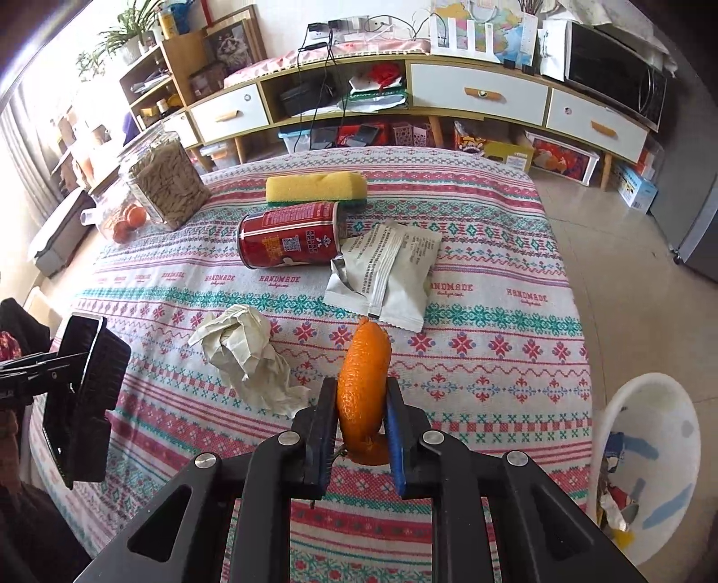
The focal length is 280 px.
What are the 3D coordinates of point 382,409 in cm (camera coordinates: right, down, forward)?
(0.8, 3.6, 10.2)

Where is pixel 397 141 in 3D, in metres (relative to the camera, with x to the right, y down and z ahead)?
(0.144, -0.687, 0.930)

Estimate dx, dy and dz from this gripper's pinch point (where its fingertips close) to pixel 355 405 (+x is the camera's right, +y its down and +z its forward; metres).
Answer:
(-0.003, -0.004, -0.031)

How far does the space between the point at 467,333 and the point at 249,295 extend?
7.16 inches

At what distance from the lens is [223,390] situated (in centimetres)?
18.5

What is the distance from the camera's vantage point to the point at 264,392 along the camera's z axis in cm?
15.5

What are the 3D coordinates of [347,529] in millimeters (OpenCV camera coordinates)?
(-8, 125, 126)

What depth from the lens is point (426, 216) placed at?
251 mm

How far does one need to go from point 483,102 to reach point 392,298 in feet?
2.998

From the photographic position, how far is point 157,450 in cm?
16.1

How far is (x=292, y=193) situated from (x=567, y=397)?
0.917ft

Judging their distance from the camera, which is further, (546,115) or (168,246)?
(546,115)

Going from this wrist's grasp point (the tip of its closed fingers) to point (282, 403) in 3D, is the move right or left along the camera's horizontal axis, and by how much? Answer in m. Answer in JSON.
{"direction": "left", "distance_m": 0.049}

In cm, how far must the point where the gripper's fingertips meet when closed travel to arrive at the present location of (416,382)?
5.5

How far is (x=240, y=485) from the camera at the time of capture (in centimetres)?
6.3

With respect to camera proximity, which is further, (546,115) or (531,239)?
(546,115)

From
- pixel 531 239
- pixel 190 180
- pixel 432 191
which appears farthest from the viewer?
pixel 190 180

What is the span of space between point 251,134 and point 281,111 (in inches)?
10.87

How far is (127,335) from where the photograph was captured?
0.729 ft

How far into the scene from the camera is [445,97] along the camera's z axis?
0.672 m

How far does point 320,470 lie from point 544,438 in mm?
155

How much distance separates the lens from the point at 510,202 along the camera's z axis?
263 millimetres

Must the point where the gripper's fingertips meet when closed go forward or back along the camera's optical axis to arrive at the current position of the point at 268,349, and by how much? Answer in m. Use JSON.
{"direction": "forward", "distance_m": 0.026}

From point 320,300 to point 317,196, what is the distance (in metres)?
0.092

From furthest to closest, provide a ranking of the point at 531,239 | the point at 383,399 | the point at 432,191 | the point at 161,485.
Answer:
the point at 432,191, the point at 531,239, the point at 161,485, the point at 383,399

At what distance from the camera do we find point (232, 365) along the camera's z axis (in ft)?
0.469
